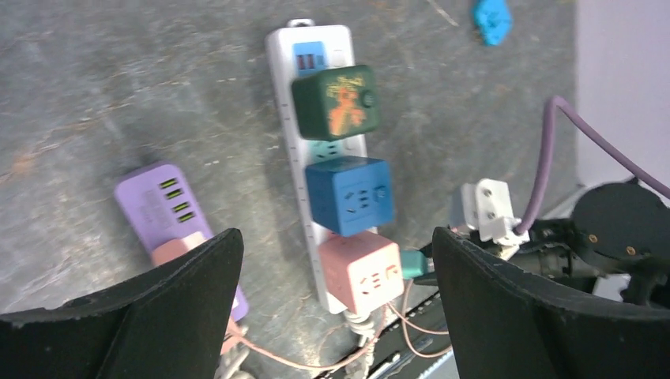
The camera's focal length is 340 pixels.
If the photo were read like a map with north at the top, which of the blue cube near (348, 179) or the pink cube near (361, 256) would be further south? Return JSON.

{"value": "the pink cube"}

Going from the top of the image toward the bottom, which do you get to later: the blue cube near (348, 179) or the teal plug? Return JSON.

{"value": "the teal plug"}

